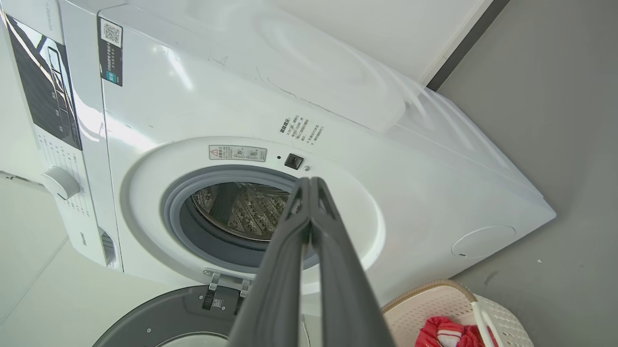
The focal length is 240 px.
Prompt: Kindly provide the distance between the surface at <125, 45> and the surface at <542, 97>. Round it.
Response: 76 cm.

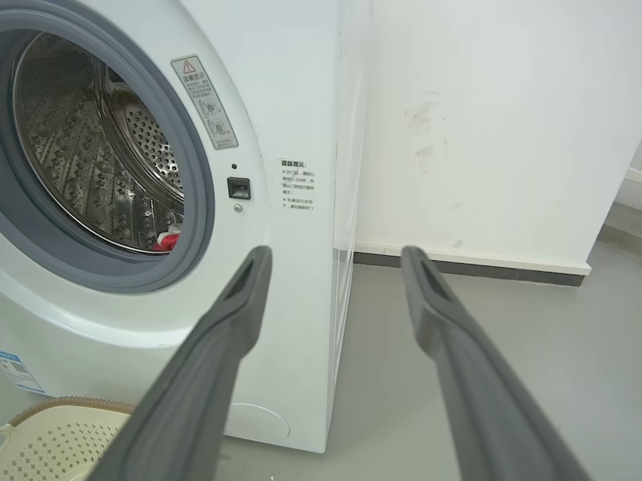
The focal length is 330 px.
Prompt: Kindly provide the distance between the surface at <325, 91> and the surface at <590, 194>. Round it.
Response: 88 cm.

